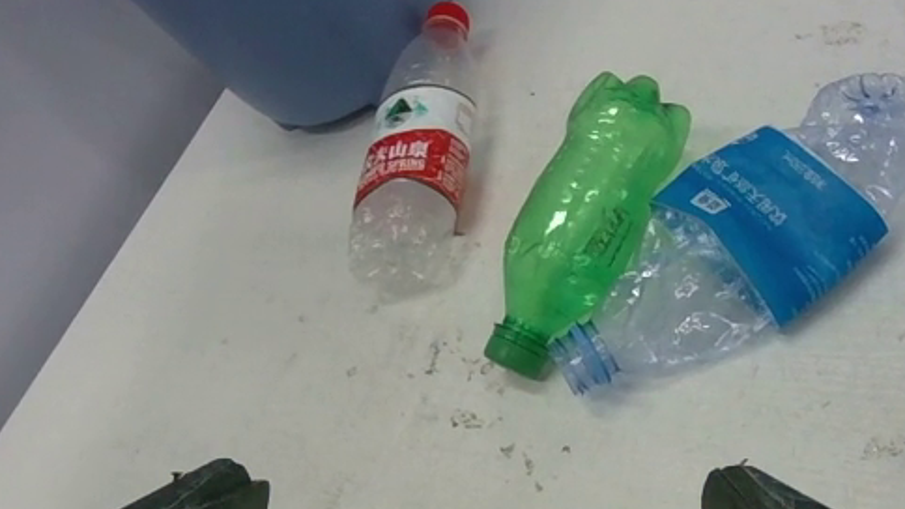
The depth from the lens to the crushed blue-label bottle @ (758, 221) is thirty-six centimetres.
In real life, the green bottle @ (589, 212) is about sixteen centimetres long.
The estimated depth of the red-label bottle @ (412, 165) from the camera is forty-nine centimetres.
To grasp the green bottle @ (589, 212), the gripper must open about six centimetres.
